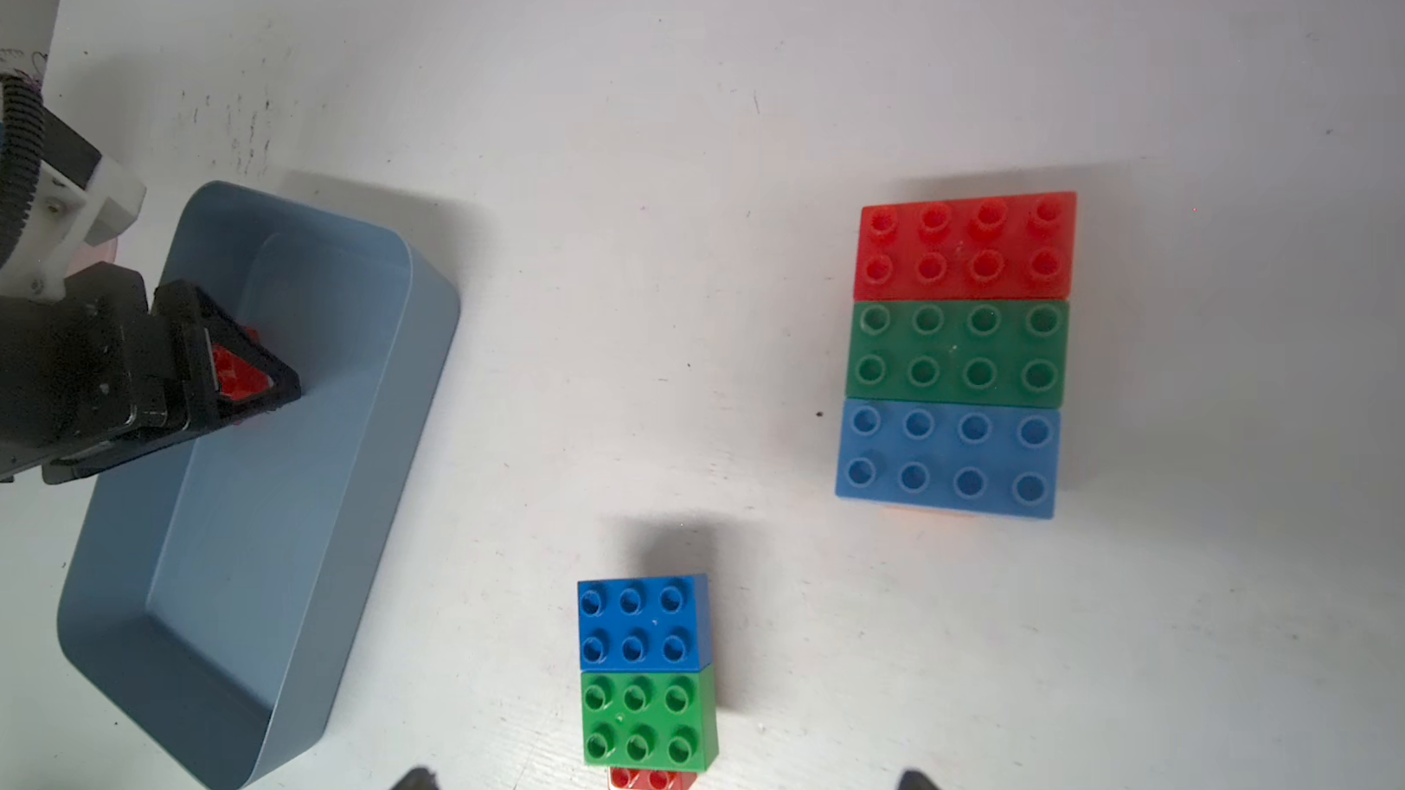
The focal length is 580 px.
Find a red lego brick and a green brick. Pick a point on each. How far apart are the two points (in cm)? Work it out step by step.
Red lego brick: pixel (979, 246), depth ≈ 19.0 cm
Green brick: pixel (927, 350), depth ≈ 19.0 cm
Gap across the image ≈ 3.6 cm
Depth gap = 19.0 - 19.0 = 0.0 cm
Distance = √(gap across the image² + depth gap²) = √(3.6² + 0.0²) = 3.6 cm
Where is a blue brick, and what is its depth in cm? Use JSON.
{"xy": [921, 455], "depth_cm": 18.7}
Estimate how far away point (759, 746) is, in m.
0.234
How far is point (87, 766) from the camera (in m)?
0.377
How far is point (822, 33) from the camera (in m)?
0.255
